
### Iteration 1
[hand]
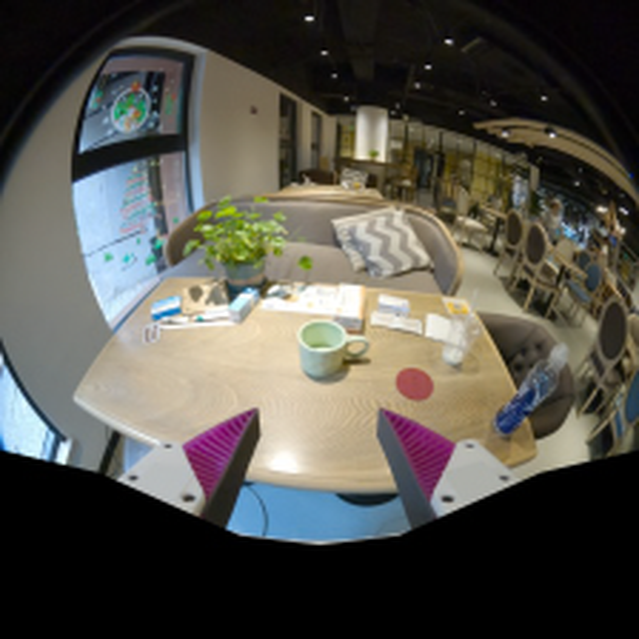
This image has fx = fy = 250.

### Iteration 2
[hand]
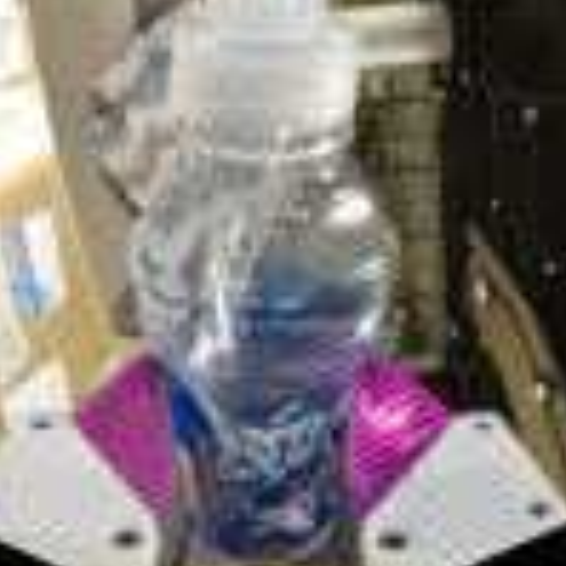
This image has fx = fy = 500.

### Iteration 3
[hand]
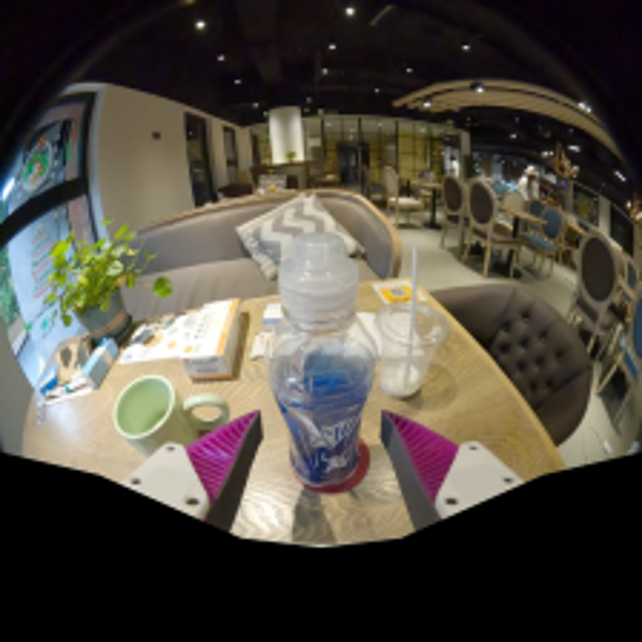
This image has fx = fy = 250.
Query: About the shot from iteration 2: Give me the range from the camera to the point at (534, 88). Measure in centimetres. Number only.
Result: 362.1
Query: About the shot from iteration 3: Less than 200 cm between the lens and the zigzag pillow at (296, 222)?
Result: Yep
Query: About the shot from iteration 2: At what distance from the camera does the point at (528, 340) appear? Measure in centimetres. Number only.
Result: 432.8
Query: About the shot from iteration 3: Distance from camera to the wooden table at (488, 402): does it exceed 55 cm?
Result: Nope
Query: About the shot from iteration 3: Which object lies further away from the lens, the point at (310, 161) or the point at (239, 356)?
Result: point at (310, 161)
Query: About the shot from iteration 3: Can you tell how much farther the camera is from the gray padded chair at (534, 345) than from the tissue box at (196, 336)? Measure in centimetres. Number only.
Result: 16.9
